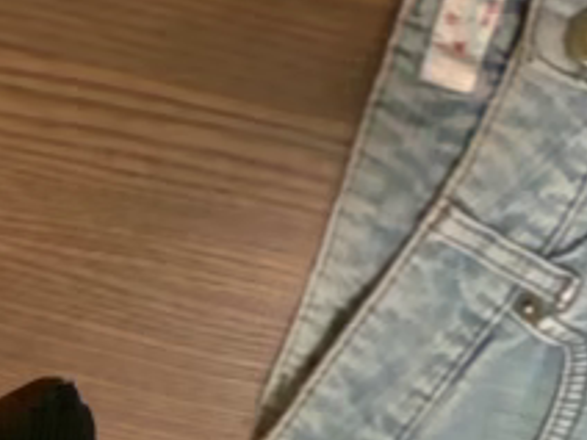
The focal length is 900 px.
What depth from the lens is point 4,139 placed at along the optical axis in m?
0.326

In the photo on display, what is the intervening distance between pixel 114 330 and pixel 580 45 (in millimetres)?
192

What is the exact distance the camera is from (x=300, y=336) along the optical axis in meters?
0.337

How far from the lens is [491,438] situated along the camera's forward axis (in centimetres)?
34.0

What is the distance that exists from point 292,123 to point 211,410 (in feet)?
0.386

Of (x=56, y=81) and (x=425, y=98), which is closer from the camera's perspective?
(x=425, y=98)

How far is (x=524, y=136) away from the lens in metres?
0.289

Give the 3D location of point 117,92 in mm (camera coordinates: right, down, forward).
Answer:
(-55, -42, 311)

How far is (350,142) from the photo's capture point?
0.302 m

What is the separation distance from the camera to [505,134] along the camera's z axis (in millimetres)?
290

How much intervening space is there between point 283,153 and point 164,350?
0.292 feet

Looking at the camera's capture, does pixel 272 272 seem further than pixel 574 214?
Yes

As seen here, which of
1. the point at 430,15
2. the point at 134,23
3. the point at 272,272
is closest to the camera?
the point at 430,15

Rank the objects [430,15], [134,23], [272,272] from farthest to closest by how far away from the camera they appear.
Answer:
[272,272], [134,23], [430,15]

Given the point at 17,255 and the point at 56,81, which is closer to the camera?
the point at 56,81

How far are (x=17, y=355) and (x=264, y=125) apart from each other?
0.420 ft

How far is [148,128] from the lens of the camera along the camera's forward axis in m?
0.314

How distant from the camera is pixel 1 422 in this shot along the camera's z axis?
9.3cm

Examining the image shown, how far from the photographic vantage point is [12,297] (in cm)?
35.1

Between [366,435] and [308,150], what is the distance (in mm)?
114

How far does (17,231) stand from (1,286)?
0.023 meters

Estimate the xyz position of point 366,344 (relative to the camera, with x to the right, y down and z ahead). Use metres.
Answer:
(0.027, 0.044, 0.333)

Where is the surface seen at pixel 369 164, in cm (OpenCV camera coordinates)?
(2.6, -1.8, 30.4)
